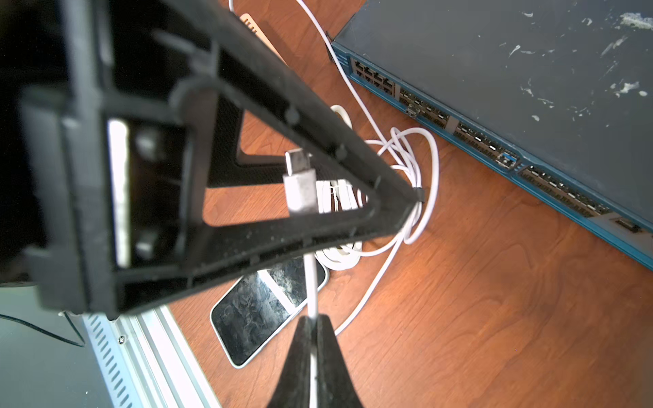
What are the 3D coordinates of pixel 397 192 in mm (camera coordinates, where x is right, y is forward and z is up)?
(27, 78, 3)

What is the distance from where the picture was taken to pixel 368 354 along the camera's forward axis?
0.229m

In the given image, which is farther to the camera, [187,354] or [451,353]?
[187,354]

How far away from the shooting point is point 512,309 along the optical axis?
0.204 metres

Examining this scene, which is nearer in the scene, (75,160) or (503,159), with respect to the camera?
(75,160)

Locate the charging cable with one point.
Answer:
(310, 282)

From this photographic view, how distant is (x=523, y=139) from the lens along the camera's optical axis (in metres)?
0.193

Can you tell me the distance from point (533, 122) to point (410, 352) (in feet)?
0.723

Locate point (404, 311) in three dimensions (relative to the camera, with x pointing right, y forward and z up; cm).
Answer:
(8.6, 22.8, -10.3)

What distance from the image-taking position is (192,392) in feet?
0.894

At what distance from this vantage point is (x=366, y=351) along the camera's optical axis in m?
0.230

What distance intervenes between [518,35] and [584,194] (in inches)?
5.75

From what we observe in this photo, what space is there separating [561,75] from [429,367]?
0.267 m

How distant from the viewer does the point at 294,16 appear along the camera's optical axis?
0.367 metres

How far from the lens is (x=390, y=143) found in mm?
249

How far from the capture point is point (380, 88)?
0.907ft

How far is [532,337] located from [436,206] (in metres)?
0.128
